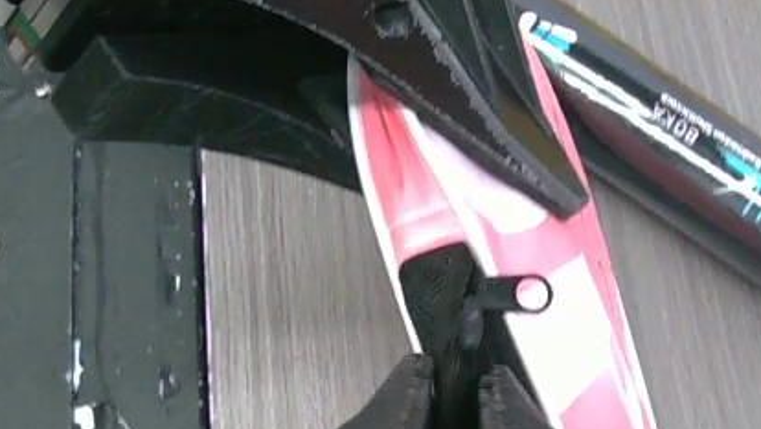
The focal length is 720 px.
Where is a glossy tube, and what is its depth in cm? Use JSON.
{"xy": [649, 135], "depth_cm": 37.8}
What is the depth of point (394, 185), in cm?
16.4
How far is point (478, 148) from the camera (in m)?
0.176
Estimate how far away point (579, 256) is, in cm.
20.1
